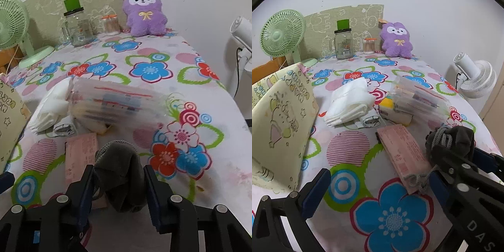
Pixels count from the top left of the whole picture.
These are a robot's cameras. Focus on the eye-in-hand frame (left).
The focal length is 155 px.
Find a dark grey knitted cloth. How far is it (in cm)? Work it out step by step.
Pixel: (121, 173)
Edge pixels: (97, 180), (144, 172)
Size in the image = √((144 − 97)² + (180 − 172)²) = 48 px
Physical size ≈ 3.1 cm
Distance from the camera = focal length × physical size / size in the image = 155 × 3.1 / 48 = 10.0 cm
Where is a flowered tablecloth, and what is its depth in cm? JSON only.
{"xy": [208, 88], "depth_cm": 21.1}
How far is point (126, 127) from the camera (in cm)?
19.0
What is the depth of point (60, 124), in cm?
19.1
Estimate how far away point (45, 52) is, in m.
0.512
